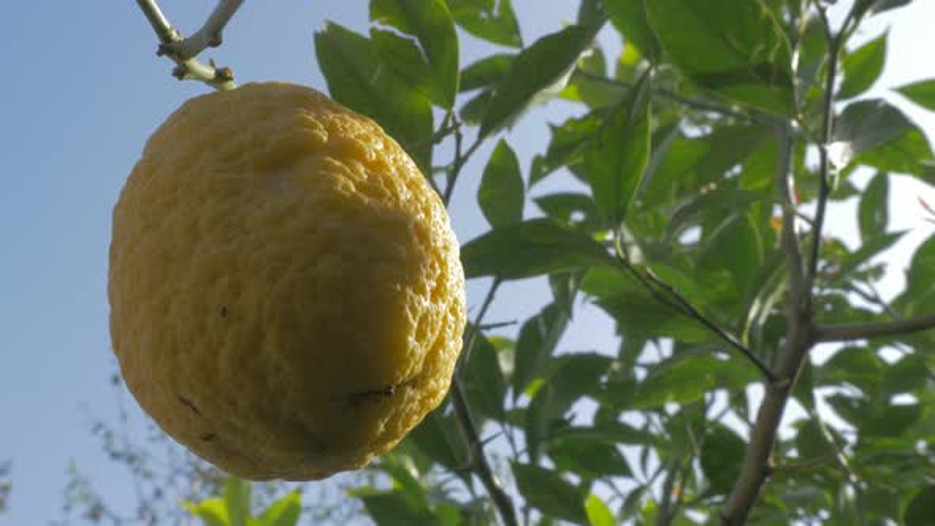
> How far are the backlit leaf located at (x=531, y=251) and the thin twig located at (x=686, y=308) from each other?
90 mm.
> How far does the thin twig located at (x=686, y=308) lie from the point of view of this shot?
644 mm.
